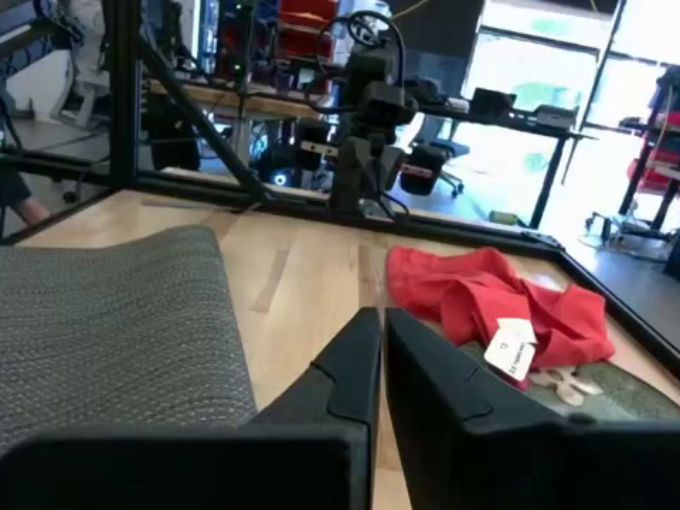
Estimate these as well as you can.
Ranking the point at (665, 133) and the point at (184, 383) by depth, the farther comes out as the point at (665, 133).
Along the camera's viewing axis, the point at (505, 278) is fifty-five centimetres out.
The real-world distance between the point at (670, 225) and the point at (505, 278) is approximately four hundred twenty-two centimetres.
